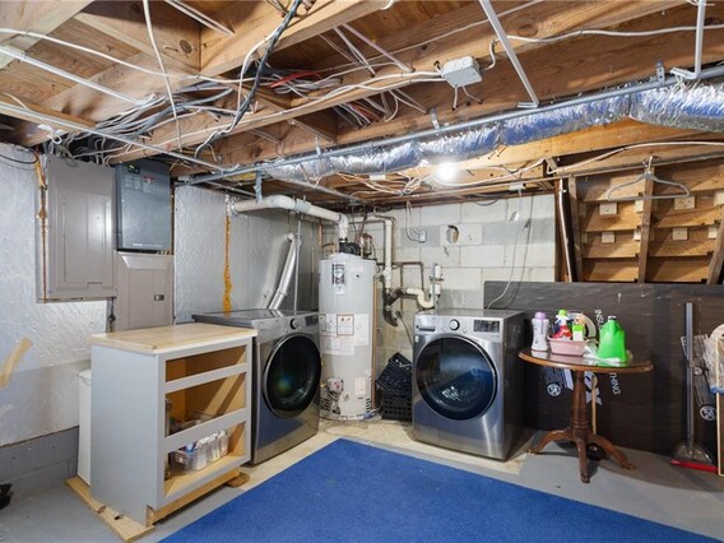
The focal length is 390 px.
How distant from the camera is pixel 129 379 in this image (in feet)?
6.58

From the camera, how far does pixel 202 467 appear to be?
2248 mm

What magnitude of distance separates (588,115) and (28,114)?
234cm

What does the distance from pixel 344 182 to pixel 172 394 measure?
196cm

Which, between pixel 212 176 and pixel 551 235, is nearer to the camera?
pixel 212 176

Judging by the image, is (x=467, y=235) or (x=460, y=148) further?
(x=467, y=235)

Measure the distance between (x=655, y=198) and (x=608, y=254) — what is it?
0.65m

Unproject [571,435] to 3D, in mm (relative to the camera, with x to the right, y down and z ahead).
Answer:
(1392, 1086, 2589)

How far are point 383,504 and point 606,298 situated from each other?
2209 millimetres

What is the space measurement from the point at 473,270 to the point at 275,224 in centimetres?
191

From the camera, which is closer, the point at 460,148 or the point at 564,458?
the point at 460,148

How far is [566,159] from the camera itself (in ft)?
8.49

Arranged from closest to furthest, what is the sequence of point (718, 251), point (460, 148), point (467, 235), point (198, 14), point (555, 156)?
point (198, 14) < point (460, 148) < point (555, 156) < point (718, 251) < point (467, 235)

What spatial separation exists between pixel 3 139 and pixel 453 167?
2603 mm

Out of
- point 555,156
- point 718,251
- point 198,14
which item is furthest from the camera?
point 718,251

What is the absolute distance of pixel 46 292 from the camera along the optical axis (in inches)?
89.2

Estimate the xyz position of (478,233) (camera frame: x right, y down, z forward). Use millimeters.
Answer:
(1057, -341, 3540)

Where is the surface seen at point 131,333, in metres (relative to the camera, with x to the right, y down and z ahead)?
(-1.36, 0.37, 2.34)

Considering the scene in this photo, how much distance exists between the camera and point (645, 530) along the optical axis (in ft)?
6.28

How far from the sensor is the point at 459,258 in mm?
3626

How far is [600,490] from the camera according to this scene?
2292 mm

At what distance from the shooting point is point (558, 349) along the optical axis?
255 centimetres

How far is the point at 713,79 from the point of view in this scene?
1.41 meters
